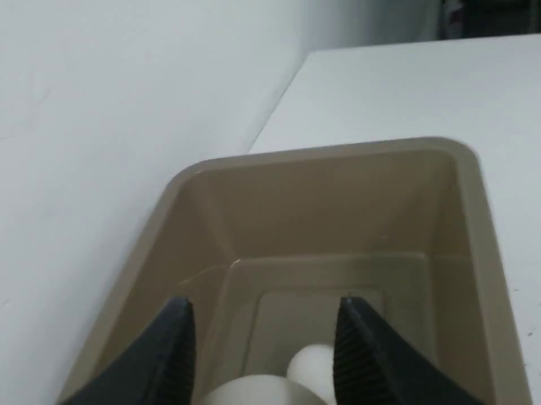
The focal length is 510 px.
**Question:** For the log: distance between the surface at (285, 354) and the surface at (45, 306)? Round it.
**Answer:** 17 centimetres.

**Question:** How far apart are the surface at (22, 187) and the surface at (192, 180) in real space, point to point? Round it.
**Answer:** 13 centimetres.

**Question:** Can you tell how far the surface at (146, 237) is from the camera? Round it.
**Answer:** 35 centimetres.

**Question:** Let me know the depth of the surface at (285, 354). Round it.
**Answer:** 37 centimetres.

**Question:** How long would a straight line from the surface at (315, 158) to the surface at (146, 237) be? Round it.
**Answer:** 14 centimetres.

